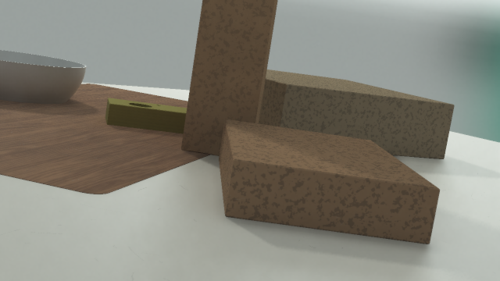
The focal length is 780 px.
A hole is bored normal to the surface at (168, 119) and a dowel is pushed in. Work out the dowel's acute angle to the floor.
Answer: roughly 0 deg
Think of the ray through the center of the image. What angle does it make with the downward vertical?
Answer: roughly 82 deg
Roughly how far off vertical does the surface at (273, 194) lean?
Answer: roughly 0 deg
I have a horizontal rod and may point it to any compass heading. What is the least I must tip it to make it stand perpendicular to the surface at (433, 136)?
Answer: roughly 0 deg
